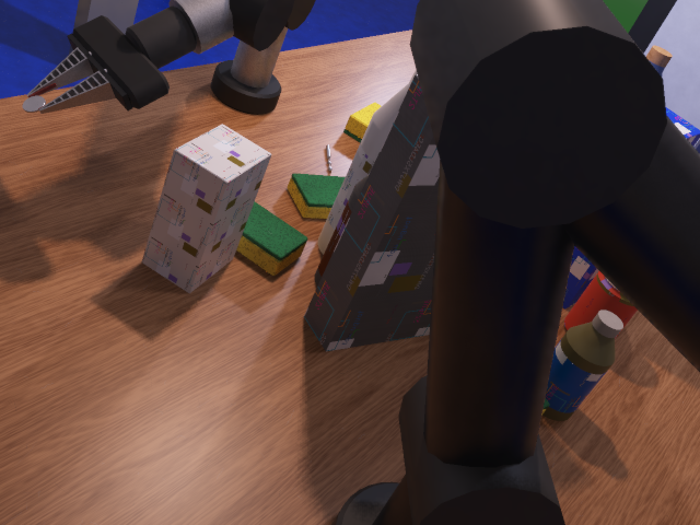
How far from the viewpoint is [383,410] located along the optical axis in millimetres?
856

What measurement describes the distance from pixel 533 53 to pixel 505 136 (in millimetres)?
41

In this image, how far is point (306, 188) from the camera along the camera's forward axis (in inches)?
42.45

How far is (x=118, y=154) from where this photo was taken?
102.7 cm

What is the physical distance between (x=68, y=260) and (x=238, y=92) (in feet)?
1.453

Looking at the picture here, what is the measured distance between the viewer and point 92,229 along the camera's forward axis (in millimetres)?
905

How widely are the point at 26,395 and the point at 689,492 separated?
2.338 feet

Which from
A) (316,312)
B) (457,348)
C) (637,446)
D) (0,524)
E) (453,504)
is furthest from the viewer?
(637,446)

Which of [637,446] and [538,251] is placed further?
[637,446]

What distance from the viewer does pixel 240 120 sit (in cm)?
120.1

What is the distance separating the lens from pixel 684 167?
42.1 centimetres

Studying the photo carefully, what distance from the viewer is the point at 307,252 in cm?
101.7

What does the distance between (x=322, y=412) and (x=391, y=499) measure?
170mm

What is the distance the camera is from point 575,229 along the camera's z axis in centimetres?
44.0

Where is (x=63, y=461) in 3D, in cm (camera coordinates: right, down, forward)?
(-23.3, 16.2, 67.6)

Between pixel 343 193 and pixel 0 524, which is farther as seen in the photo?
pixel 343 193

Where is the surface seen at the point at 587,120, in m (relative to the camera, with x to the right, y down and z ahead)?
(0.109, -0.065, 0.379)
